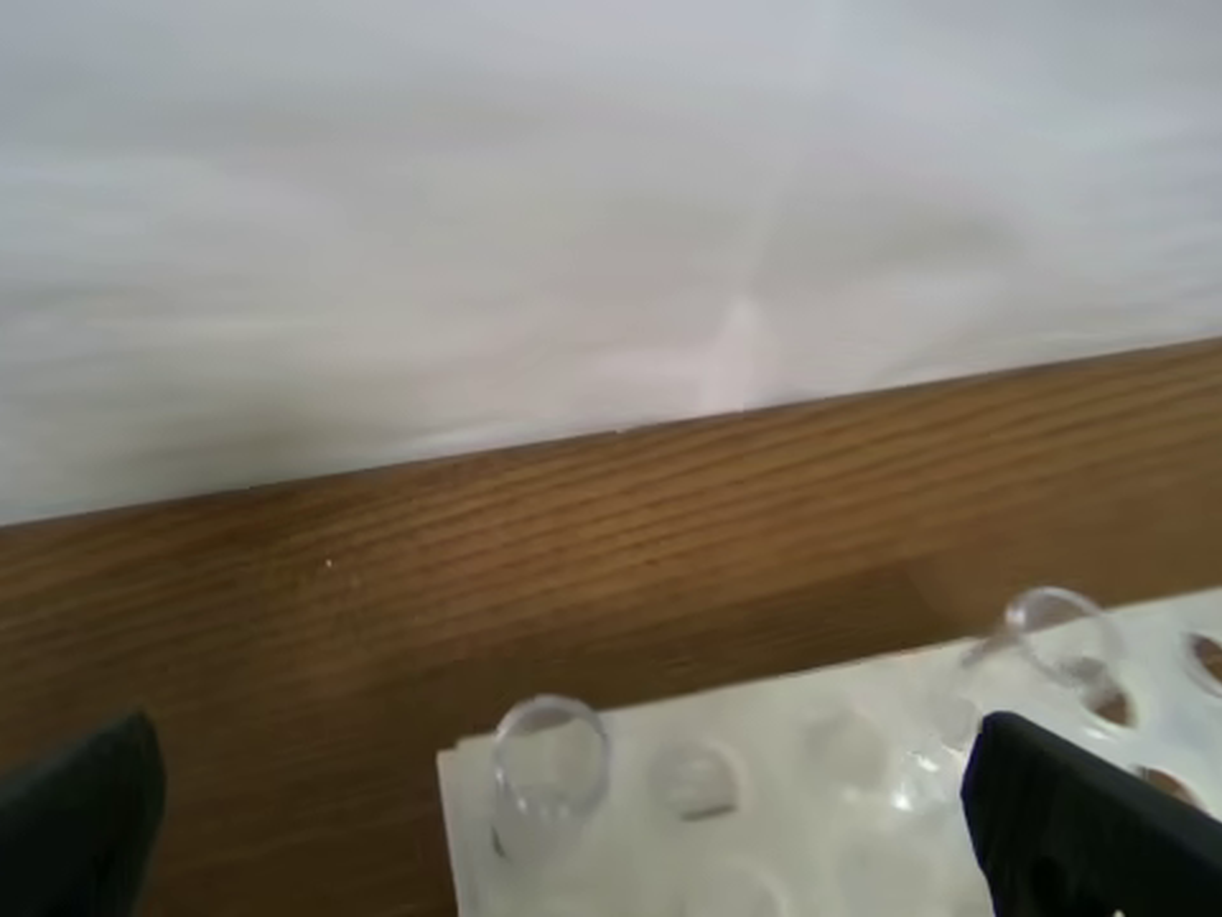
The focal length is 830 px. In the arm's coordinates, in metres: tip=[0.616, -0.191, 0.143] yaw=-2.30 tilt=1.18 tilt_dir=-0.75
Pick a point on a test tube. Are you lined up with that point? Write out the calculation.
Test tube: at (551, 750)
Spot straight below the gripper: (540, 888)
Error right in the picture: about 0.000 m
Error up in the picture: about 0.024 m
Picture right, in the arm's axes = (cos(yaw), sin(yaw)) = (cos(-2.30), sin(-2.30)) = (-0.666, -0.746)
Picture up, in the arm's axes = (-sin(yaw), cos(yaw)) = (0.746, -0.666)
Move = error right * picture right + error up * picture up = 0.000 * (-0.666, -0.746) + 0.024 * (0.746, -0.666) = (0.018, -0.016) m
New position = tip + move = (0.616, -0.191) + (0.018, -0.016) = (0.634, -0.207) m
Distance to move = sqrt(0.018^2 + (-0.016)^2) = 0.024 m
Lined up (within 0.02 m)? 0.024 >= 0.02, so no
